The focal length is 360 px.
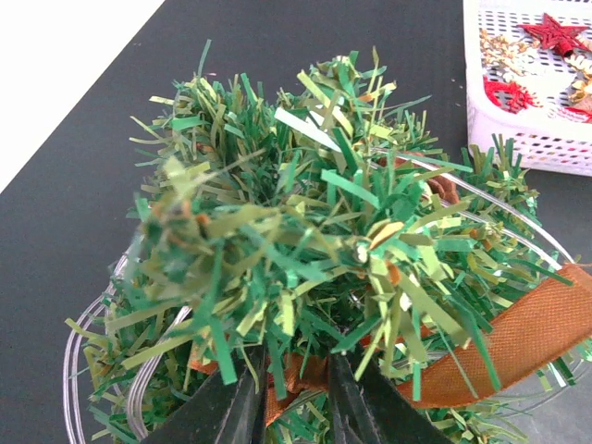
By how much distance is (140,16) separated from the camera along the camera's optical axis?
1.658ft

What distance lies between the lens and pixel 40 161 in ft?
1.369

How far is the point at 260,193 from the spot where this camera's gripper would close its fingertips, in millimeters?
44

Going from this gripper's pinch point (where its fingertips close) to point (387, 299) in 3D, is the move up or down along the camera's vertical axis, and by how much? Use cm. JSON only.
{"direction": "up", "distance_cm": 1.9}

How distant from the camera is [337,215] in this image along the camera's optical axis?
0.245ft

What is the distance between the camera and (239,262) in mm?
65

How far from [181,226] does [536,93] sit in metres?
0.479

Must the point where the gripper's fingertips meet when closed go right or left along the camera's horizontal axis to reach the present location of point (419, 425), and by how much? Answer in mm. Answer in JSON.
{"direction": "right", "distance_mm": 17}

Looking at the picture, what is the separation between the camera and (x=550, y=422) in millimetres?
289

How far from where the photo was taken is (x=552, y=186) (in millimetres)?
382

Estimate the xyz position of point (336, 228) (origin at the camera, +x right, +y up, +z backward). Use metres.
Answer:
(0.008, -0.001, -0.075)

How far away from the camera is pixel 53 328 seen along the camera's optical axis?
33.3 centimetres

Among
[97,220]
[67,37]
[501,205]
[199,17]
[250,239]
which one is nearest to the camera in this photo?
[250,239]

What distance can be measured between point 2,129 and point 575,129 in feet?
1.780

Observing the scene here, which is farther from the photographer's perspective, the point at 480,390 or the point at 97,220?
the point at 97,220

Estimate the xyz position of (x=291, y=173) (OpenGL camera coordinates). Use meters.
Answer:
(-0.001, 0.012, -0.087)

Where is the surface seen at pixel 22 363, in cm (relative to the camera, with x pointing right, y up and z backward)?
(-24.5, -12.4, -32.1)

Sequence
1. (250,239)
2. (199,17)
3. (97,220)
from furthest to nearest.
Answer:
1. (199,17)
2. (97,220)
3. (250,239)

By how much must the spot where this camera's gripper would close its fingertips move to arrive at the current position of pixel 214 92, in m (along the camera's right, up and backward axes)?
(-0.027, 0.075, -0.020)

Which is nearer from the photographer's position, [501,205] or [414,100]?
[501,205]

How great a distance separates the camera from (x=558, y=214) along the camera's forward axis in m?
0.368

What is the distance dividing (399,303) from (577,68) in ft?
1.739

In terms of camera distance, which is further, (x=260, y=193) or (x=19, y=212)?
(x=19, y=212)

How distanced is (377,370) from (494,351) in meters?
0.034

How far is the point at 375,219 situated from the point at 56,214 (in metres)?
0.415

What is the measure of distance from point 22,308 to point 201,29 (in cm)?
41.1

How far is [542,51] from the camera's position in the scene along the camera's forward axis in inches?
18.04
